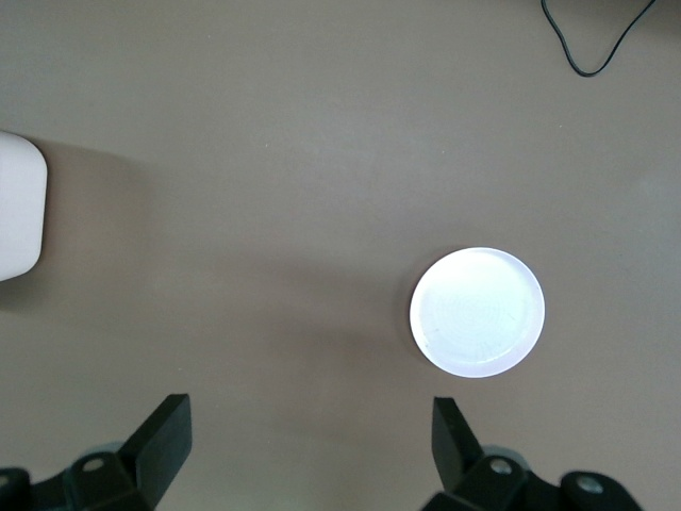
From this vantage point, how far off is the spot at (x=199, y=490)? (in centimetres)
Approximately 64.1 centimetres.
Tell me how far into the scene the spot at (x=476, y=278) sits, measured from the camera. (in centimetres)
Looks like 58.1 centimetres.
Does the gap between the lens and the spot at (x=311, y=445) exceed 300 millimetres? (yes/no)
yes
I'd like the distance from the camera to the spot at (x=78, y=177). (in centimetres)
That's 58.1 centimetres.
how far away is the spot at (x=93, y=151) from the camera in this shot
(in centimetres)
Somewhere near 57.6 centimetres.
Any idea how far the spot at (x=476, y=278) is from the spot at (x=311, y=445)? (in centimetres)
Close to 35.2 centimetres.
